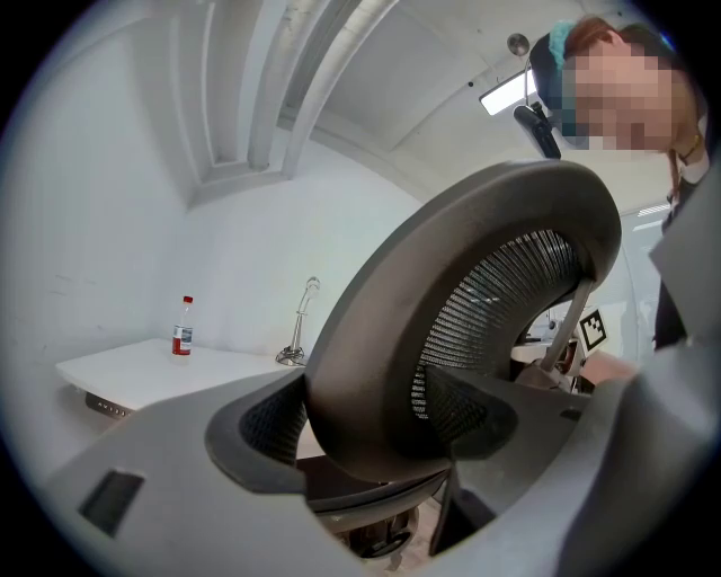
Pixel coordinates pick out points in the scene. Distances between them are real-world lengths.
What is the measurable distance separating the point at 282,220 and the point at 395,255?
1.090 meters

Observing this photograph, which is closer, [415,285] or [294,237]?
[415,285]

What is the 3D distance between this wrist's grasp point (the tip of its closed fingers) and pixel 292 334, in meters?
0.893

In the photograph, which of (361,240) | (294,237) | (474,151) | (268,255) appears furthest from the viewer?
(474,151)

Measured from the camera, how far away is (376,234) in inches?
51.98

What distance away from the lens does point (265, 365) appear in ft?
2.046

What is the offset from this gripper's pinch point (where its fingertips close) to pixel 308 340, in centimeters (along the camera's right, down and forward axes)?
(-32.4, 25.7, 81.2)

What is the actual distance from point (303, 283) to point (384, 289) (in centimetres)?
96.3

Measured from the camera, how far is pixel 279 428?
6.3cm

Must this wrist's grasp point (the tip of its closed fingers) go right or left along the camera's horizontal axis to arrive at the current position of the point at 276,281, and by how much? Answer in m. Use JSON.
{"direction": "left", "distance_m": 0.491}

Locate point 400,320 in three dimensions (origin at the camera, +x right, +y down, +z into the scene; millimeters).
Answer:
(16, 15, 74)

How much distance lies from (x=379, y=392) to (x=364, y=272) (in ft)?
0.195

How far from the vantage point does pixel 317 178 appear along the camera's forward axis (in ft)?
3.672

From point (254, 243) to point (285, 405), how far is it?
1.014 meters

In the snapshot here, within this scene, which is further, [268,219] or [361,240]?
[361,240]

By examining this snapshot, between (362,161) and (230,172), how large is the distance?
129.5 cm

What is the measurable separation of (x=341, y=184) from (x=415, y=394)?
4.784ft

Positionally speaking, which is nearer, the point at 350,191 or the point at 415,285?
the point at 415,285

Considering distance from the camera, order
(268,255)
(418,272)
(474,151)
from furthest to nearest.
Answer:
(474,151) → (268,255) → (418,272)

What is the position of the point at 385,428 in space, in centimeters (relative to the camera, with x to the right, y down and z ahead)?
(1.3, 8.1, 7.9)

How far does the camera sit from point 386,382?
76 millimetres

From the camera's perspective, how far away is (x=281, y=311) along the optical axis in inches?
34.34

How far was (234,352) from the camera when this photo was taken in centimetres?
70.2

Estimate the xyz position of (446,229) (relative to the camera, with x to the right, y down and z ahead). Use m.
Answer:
(0.037, -0.026, 0.070)

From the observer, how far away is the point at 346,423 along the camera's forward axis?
0.245ft

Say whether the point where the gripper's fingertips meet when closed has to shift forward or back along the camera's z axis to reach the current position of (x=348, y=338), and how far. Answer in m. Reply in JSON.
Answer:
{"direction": "back", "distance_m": 0.037}

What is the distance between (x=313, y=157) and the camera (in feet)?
3.737
